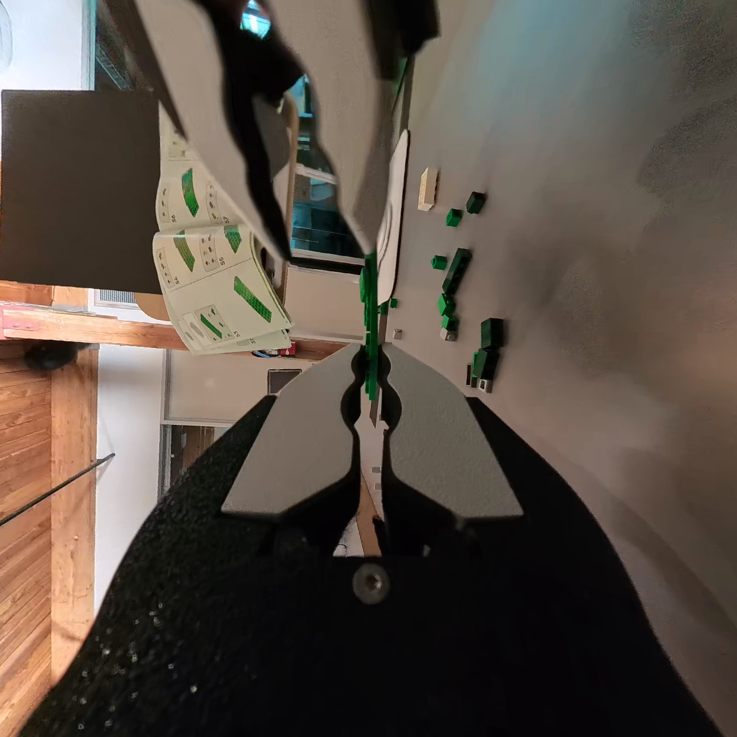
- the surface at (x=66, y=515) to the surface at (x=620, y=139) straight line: 514.0 centimetres.
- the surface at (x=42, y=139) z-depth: 46.3 centimetres.
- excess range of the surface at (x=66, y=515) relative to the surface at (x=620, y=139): 336.2 centimetres.
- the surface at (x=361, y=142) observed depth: 10.3 centimetres.
